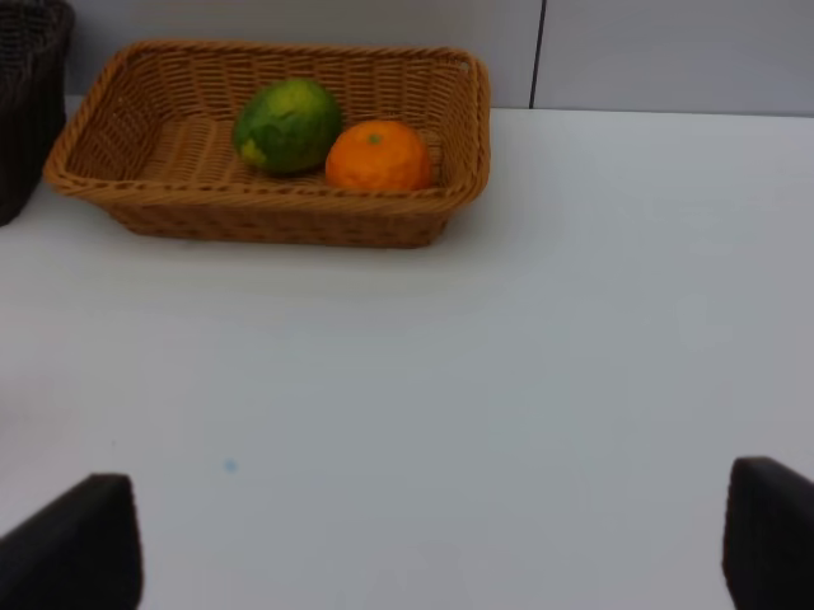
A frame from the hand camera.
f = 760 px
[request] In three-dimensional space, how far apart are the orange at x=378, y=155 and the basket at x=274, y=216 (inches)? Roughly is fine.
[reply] 3 inches
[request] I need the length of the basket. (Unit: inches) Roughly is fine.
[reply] 12 inches
